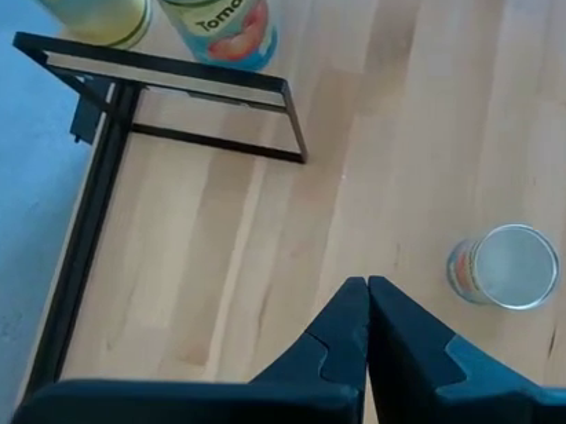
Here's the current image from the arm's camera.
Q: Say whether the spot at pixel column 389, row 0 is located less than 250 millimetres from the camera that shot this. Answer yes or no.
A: no
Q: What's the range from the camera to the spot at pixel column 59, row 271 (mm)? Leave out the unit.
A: 480
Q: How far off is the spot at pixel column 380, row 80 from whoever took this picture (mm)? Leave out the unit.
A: 484
